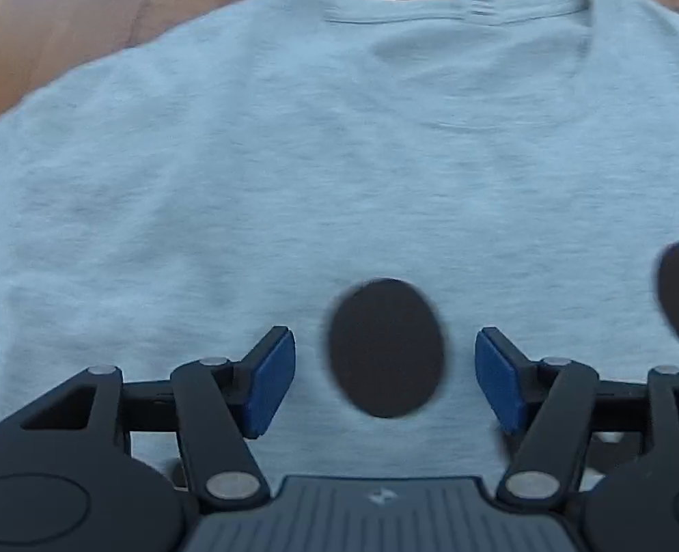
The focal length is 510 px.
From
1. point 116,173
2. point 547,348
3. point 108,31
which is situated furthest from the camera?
point 108,31

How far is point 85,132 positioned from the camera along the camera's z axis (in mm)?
199

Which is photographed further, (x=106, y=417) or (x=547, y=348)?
(x=547, y=348)

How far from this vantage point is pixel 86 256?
0.559ft

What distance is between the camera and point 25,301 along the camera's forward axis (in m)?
0.164

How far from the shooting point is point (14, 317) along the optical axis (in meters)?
0.161

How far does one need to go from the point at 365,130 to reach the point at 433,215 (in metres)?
0.046

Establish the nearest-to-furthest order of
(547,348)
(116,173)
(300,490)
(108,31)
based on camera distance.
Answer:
(300,490) < (547,348) < (116,173) < (108,31)

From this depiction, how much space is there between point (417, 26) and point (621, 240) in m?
0.135

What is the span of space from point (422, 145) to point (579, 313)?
84 millimetres

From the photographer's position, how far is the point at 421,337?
154mm

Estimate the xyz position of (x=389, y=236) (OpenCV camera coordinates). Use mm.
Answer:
(16, -13, 168)

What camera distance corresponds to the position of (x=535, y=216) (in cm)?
16.9

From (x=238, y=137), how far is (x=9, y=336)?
0.381 feet

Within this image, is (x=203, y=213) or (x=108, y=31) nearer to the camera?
(x=203, y=213)

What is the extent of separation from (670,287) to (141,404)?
16.6 centimetres

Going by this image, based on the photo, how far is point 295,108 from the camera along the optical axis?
0.648ft

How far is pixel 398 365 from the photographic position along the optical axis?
15.1cm

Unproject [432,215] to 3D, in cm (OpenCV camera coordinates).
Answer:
(3.1, -2.0, 17.2)

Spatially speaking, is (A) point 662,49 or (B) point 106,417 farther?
(A) point 662,49

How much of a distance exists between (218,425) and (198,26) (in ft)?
0.697

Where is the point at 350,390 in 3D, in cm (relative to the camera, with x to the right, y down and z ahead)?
(0.3, 3.4, 14.9)

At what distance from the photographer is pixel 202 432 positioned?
80 mm
